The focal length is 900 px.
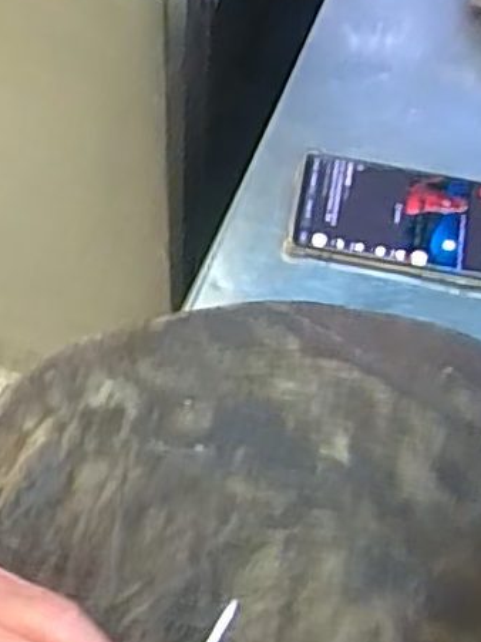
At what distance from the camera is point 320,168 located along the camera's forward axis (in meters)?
0.60

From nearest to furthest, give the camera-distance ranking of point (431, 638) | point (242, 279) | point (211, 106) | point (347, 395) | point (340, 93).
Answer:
point (431, 638) → point (347, 395) → point (242, 279) → point (340, 93) → point (211, 106)

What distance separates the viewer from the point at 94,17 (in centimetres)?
63.8

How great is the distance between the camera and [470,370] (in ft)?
1.50

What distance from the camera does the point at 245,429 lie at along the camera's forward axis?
1.439 ft

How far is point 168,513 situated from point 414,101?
36.8 centimetres

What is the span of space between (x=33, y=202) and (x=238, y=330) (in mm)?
492

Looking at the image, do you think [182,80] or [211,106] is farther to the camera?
[211,106]

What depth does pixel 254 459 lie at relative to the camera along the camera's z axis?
1.417 ft

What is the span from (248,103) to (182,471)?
18.79 inches

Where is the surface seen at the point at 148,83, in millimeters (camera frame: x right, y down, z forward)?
(-70, -182, 689)

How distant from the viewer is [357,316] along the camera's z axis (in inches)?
18.37

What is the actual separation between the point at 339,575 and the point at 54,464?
0.14 m

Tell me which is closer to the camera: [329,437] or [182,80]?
[329,437]

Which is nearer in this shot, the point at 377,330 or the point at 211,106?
the point at 377,330

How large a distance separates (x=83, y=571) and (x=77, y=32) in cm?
41.1

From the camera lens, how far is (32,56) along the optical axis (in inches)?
27.34

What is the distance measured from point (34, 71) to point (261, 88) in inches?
8.34

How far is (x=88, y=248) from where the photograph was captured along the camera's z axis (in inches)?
36.49

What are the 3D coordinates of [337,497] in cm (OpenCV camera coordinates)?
(4.6, 8.3, 42.5)

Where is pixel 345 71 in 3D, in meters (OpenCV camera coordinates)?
(0.075, -0.178, 0.649)

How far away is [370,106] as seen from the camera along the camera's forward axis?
637 mm

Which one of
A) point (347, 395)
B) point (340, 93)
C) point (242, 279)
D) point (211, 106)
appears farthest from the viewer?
point (211, 106)
